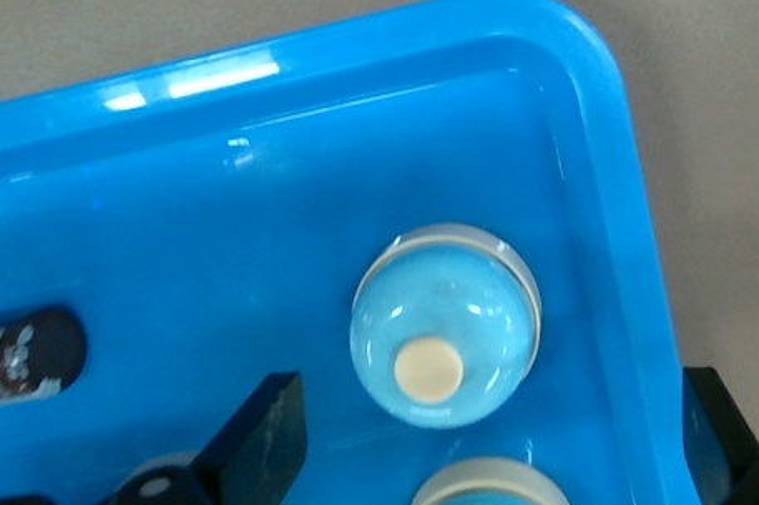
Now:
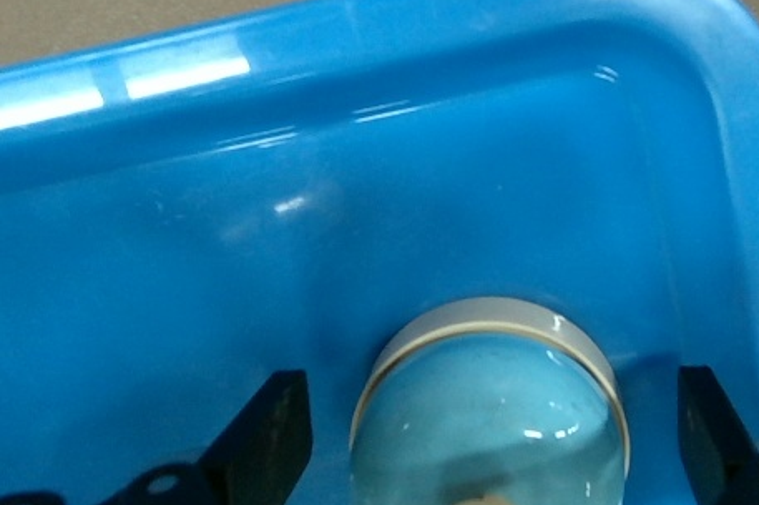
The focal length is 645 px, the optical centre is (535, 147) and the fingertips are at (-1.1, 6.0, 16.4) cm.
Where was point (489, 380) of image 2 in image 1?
[444, 270]
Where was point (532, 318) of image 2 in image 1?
[477, 235]
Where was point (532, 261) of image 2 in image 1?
[478, 201]
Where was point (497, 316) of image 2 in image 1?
[451, 232]
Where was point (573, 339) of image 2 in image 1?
[507, 255]
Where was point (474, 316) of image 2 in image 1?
[435, 232]
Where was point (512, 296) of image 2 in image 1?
[463, 223]
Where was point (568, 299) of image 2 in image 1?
[506, 229]
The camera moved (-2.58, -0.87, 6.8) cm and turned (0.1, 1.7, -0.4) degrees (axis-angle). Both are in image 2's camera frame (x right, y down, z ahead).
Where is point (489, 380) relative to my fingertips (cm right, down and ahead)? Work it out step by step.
Same point in image 1: (444, 270)
Lens distortion: small
Corrected for the turn = (444, 270) rotated by (-0.1, -1.7, 0.4) degrees = (423, 271)
Disparity in y = 271 − 380 = -109 px
Pixels from centre = 271 − 147 = 124 px
Depth = (focal length × move down − pixels from centre × move ahead) / disparity = (645 × (-0.87) − 124 × 6.8) / (-109) = (-561.15 − 843.2) / (-109) = -1404.35 / (-109) = 12.9 cm
Right of the camera = (x − centre x) × depth / focal length = (489 − 535) × 12.9 / 645 = -0.9 cm
Down from the camera = (y − centre y) × depth / focal length = (380 − 147) × 12.9 / 645 = 4.7 cm
From the fingertips = (right, down, depth) − fingertips = (-0.9, 4.7, 12.9) − (-1.1, 6.0, 16.4) = (0.2, -1.3, -3.5) cm
Between the fingers? maybe
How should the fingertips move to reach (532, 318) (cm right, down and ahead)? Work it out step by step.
Same point in image 1: (477, 235)
Lens distortion: small
Corrected for the turn = (477, 235) rotated by (-0.1, -1.7, 0.4) degrees = (457, 236)
Disparity in y = 236 − 318 = -82 px
Pixels from centre = 236 − 147 = 89 px
Depth = (focal length × move down − pixels from centre × move ahead) / disparity = (645 × (-0.87) − 89 × 6.8) / (-82) = (-561.15 − 605.2) / (-82) = -1166.35 / (-82) = 14.2 cm
Right of the camera = (x − centre x) × depth / focal length = (532 − 535) × 14.2 / 645 = -0.1 cm
Down from the camera = (y − centre y) × depth / focal length = (318 − 147) × 14.2 / 645 = 3.8 cm
From the fingertips = (right, down, depth) − fingertips = (-0.1, 3.8, 14.2) − (-1.1, 6.0, 16.4) = (1.0, -2.2, -2.2) cm
Between the fingers? no
